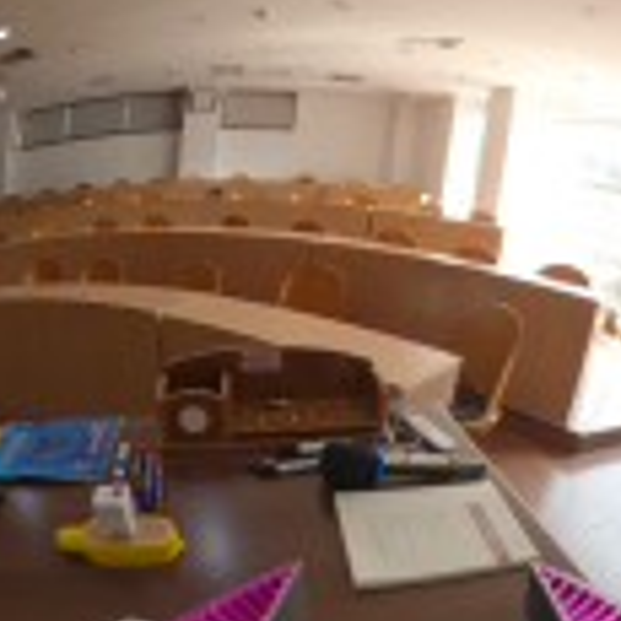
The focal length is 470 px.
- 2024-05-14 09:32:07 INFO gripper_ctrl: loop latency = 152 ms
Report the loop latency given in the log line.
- 152 ms
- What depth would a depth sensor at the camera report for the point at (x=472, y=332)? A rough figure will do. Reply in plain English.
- Along the camera's viewing axis, the point at (x=472, y=332) is 225 cm out.
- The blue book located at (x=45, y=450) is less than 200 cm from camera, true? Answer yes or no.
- yes
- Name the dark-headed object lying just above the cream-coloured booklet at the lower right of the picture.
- It is a microphone.
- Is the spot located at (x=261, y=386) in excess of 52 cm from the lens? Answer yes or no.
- yes
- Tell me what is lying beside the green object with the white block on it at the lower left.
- The object with the white block on it is yellow, not green, and some marker pens are lying beside it.
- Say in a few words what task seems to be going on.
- Tidying or picking up items on a desk
